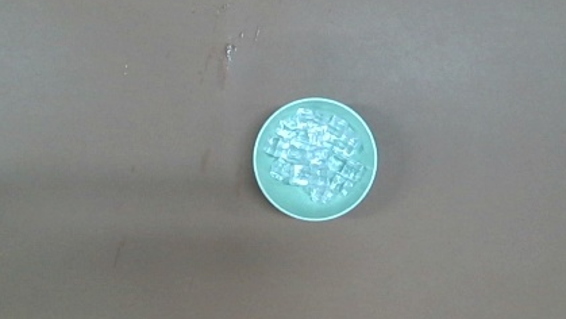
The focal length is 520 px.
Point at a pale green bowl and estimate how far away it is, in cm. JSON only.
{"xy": [291, 200], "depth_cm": 60.0}
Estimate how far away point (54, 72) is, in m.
0.619
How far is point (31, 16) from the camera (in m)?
0.613
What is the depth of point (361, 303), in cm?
63.8
